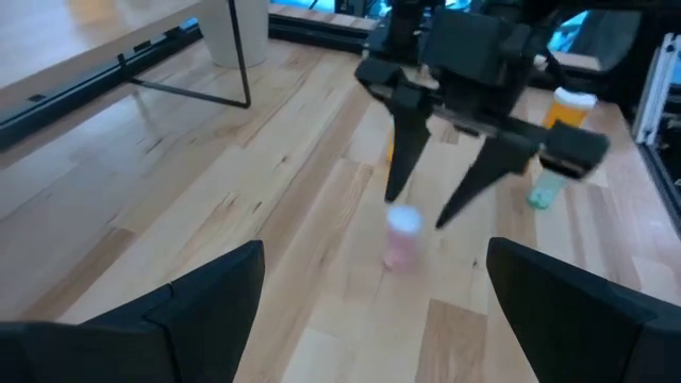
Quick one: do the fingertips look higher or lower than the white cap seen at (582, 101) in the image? Lower.
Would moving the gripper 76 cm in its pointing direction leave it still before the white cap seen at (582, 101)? No.
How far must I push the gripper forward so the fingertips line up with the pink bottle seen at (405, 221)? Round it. 15 cm.
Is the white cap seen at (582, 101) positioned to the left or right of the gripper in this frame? right
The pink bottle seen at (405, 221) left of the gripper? No.
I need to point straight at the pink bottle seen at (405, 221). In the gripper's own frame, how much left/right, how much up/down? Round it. Right 4 cm and down 6 cm.
